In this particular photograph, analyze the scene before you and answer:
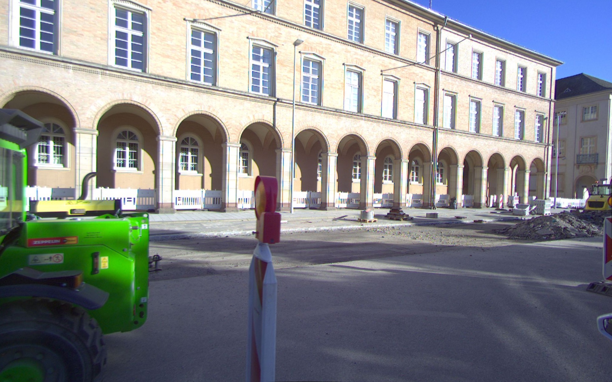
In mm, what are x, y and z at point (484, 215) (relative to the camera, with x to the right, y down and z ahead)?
(11109, 1336, 19818)

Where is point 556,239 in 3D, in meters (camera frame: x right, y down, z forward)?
(8.20, 1.48, 10.36)

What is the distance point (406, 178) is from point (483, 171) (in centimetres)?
645

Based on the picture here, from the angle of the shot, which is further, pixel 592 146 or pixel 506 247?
pixel 592 146

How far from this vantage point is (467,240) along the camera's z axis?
10.9 metres

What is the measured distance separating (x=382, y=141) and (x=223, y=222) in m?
15.3

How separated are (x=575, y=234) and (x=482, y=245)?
5.83 meters

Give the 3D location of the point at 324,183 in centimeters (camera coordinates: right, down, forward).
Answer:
(100, -55, 1902)

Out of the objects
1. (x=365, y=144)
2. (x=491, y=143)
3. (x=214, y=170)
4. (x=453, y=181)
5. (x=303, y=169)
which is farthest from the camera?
(x=491, y=143)

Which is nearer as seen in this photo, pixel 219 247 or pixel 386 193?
pixel 219 247

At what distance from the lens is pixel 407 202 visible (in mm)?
23930

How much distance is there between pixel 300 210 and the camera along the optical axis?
17.0 meters

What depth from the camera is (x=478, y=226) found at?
15223 mm

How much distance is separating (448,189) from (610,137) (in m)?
28.3

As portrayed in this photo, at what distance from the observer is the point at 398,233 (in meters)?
12.3

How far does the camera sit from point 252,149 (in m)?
19.8

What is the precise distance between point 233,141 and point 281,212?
14.0 ft

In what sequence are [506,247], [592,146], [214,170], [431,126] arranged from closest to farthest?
[506,247] → [214,170] → [431,126] → [592,146]

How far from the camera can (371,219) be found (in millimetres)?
15514

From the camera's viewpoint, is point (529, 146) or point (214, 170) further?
point (529, 146)

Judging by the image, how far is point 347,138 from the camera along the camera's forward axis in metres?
22.5

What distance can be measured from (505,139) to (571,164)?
749 inches

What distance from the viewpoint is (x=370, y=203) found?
20.8 meters
